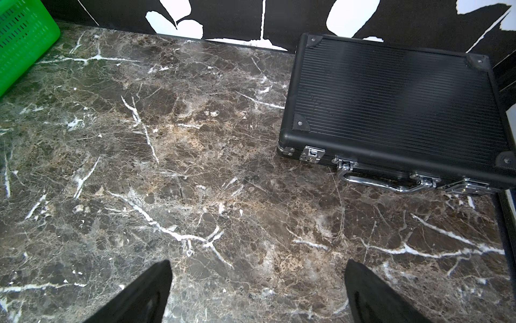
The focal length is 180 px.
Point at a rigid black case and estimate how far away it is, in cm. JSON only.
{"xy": [391, 103], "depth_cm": 25.8}
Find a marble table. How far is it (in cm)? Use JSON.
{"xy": [195, 168], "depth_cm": 29.6}
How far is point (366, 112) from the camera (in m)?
0.253
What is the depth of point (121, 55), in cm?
39.3
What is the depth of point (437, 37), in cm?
32.5
